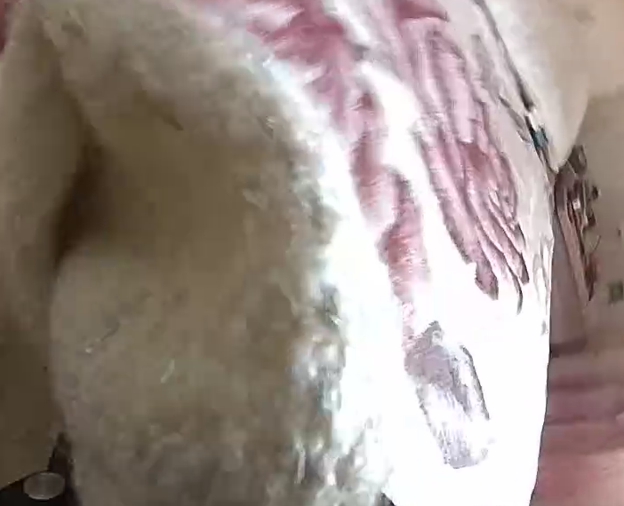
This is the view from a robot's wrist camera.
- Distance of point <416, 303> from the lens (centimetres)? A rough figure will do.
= 43
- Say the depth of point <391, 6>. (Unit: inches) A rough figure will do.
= 21
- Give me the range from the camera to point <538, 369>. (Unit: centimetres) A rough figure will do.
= 76
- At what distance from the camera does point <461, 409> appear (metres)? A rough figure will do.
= 0.49
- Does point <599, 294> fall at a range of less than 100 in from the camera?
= yes
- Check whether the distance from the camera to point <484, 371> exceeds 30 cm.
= yes
